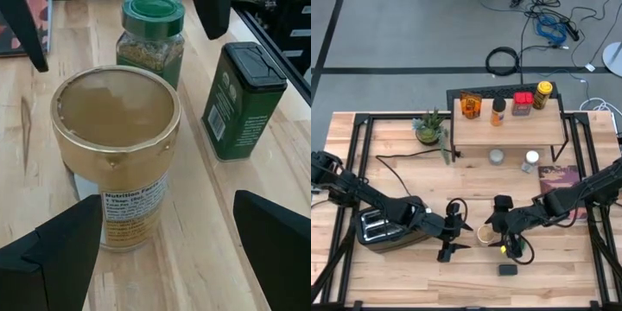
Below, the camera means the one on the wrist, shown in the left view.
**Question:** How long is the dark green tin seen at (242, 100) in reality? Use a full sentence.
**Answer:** Lengthwise, the dark green tin seen at (242, 100) comes in at around 95 mm.

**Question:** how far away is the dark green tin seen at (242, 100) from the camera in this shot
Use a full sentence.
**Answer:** The camera is separated from the dark green tin seen at (242, 100) by 200 mm.

